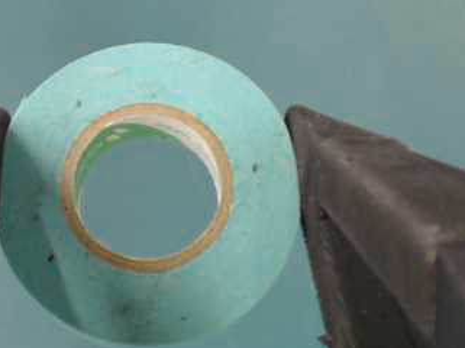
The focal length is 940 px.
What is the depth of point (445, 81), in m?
0.325
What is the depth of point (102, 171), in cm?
32.1
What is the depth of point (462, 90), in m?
0.323
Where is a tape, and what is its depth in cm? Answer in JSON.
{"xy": [120, 93], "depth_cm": 16.7}
